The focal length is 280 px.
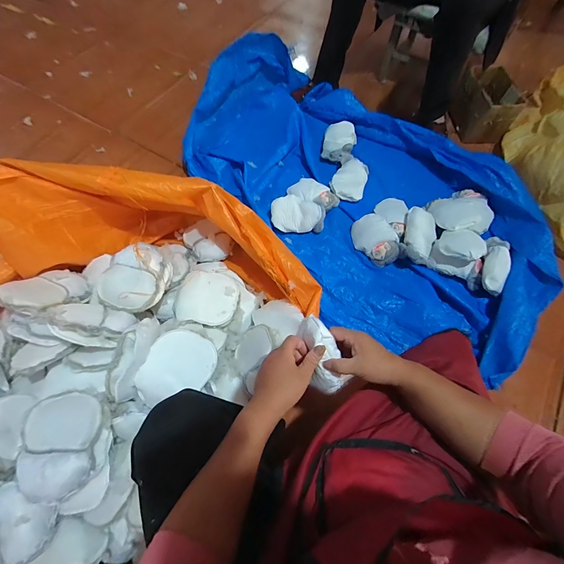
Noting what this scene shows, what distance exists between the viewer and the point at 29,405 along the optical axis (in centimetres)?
61.1

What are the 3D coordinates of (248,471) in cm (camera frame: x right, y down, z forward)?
(-4.1, 23.3, 34.8)

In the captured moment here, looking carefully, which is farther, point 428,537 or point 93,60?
point 93,60

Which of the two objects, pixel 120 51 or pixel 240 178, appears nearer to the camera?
pixel 240 178

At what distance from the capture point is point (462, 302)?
0.829m

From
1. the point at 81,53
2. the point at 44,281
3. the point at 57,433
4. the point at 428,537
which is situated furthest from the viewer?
the point at 81,53

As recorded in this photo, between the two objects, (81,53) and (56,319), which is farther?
(81,53)

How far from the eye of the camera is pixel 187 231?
933mm

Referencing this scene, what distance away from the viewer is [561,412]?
0.774 metres

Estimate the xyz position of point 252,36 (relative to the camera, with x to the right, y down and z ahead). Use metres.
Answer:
(-0.116, -0.962, 1.110)

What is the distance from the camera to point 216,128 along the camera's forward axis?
3.796 ft

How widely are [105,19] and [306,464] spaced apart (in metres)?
2.177

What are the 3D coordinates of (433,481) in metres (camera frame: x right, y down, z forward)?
(0.204, 0.269, 0.381)

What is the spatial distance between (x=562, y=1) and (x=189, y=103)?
5.538ft

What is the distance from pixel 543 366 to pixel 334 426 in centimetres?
72.8

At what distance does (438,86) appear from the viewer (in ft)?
3.418

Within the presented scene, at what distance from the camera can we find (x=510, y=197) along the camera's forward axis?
0.928 metres

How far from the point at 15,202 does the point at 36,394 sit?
428 mm

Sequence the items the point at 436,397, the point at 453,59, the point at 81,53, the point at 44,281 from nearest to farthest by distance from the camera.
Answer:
the point at 436,397, the point at 44,281, the point at 453,59, the point at 81,53

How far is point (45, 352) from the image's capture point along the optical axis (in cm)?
62.8

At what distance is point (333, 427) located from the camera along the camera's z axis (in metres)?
0.425

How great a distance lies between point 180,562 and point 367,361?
311 mm

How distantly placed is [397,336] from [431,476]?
0.460 m
